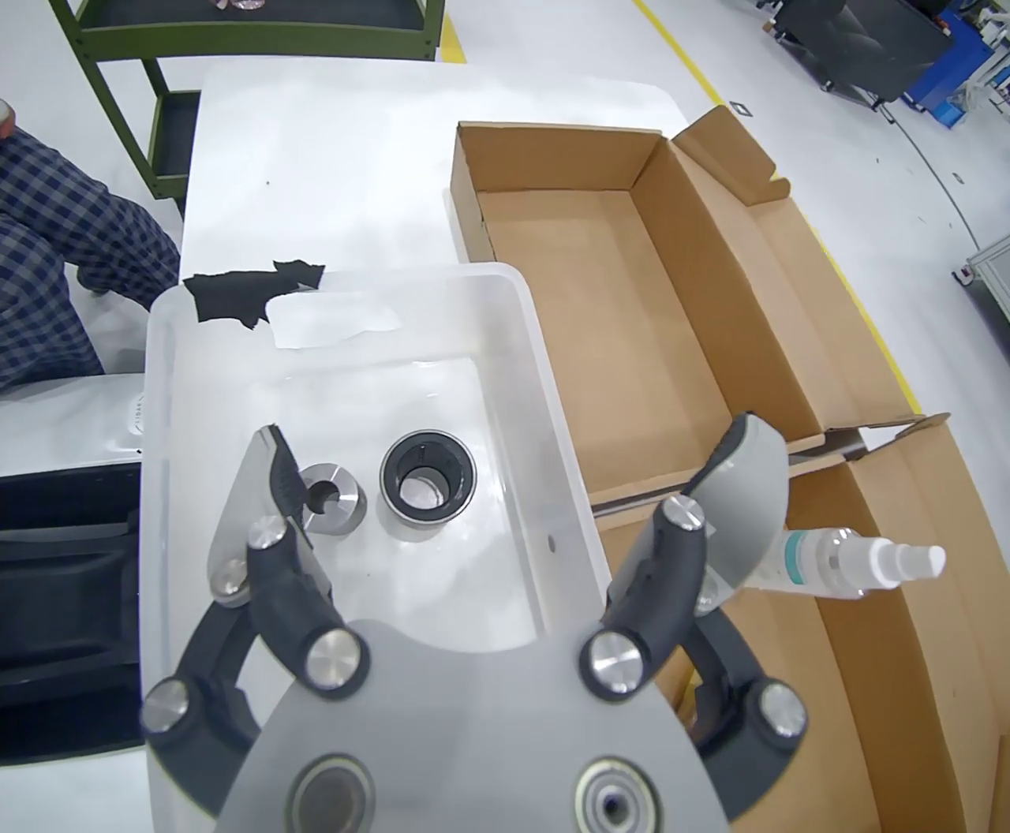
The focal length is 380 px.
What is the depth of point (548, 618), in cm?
24.9
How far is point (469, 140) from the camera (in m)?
0.322
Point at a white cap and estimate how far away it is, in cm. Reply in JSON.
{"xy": [868, 562], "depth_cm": 17.7}
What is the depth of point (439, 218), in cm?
36.0
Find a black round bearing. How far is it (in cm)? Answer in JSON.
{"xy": [432, 458], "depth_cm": 22.7}
